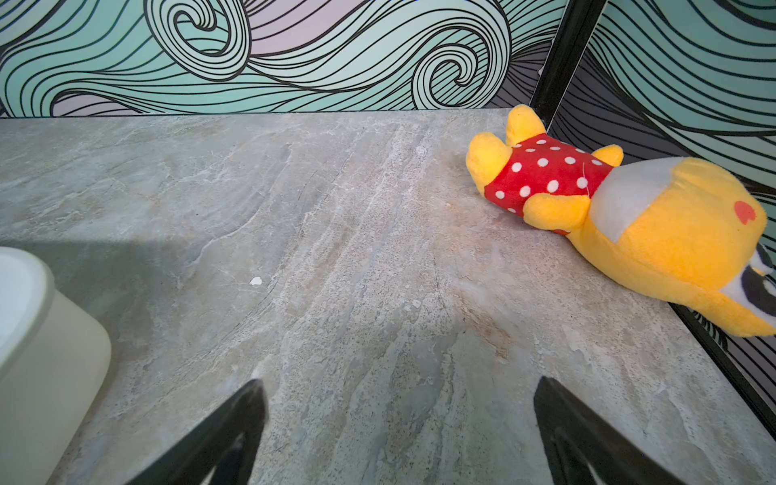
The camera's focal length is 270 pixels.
- fingertips → the yellow plush toy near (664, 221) (centimetres): 18.9
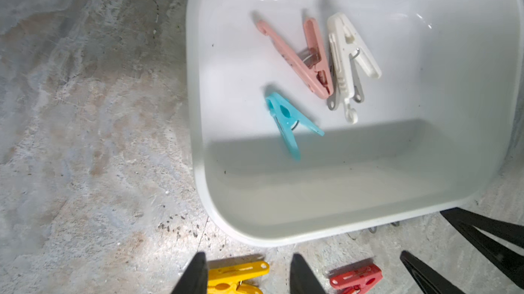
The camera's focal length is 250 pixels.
- fingertips → the pink clothespin near (314, 73) (centimetres): 14.6
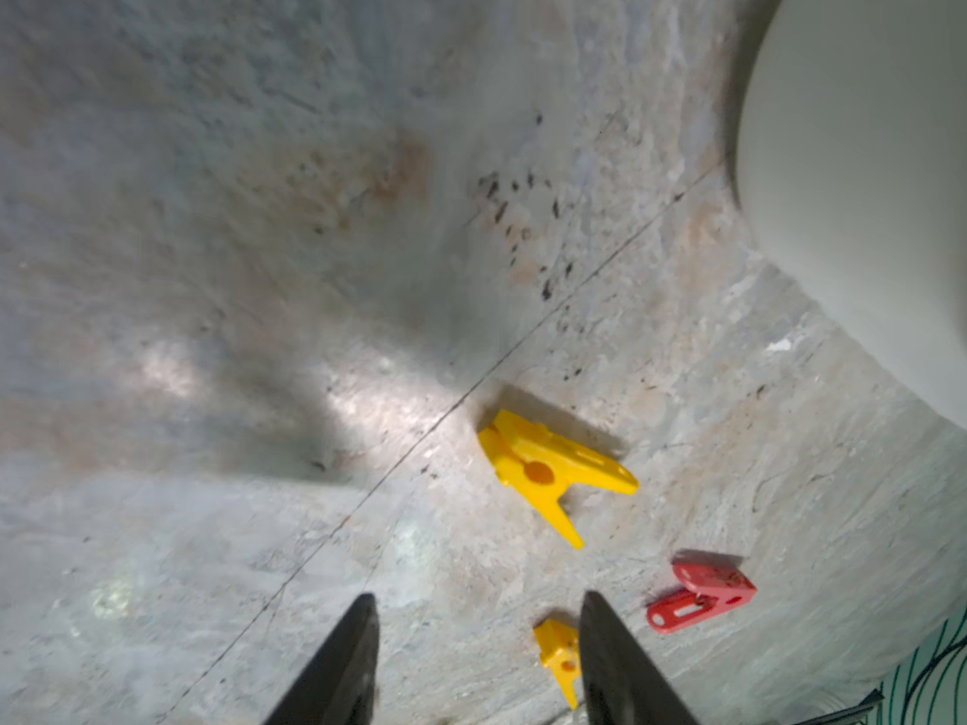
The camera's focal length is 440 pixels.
- fingertips → the yellow plastic clothespin near (538, 460) (centimetres): 3.7
